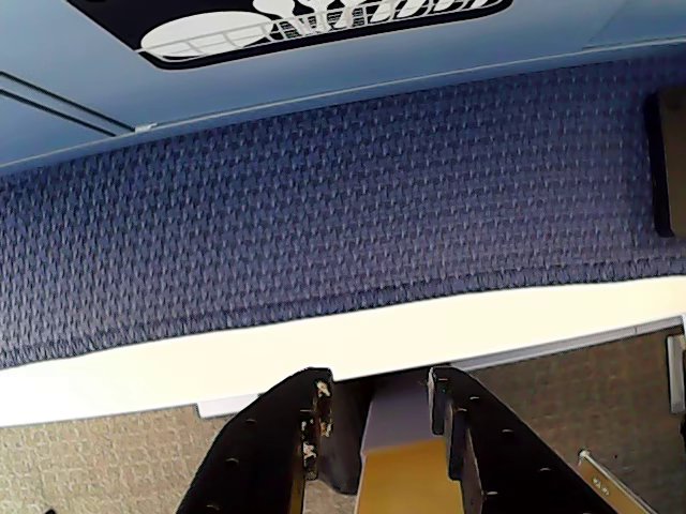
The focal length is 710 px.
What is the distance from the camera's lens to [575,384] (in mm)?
1037

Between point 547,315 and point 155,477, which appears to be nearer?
point 547,315

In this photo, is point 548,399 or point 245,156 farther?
point 548,399

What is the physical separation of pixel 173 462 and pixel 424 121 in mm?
903

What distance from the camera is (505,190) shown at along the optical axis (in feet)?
1.097

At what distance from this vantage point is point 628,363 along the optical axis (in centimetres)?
103.2

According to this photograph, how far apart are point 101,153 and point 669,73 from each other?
27.9cm

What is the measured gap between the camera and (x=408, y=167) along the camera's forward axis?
334 mm

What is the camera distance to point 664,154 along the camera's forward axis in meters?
0.324

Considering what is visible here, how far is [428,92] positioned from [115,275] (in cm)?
17.7

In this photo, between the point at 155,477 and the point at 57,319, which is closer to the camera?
the point at 57,319

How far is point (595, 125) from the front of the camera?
0.331 meters

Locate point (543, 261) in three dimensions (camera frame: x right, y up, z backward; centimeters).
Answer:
(8.5, -0.4, -33.8)

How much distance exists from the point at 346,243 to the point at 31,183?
0.523 feet

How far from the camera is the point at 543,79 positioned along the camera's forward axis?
331 millimetres

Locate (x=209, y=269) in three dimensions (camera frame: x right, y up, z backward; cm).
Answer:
(-7.7, -0.8, -34.0)

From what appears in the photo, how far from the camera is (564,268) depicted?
33.8 centimetres

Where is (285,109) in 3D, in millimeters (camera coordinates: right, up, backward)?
(-39, 68, -332)

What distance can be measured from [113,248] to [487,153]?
18.8cm

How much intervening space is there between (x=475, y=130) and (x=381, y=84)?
50 millimetres

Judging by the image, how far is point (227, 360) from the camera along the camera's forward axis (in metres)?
0.374
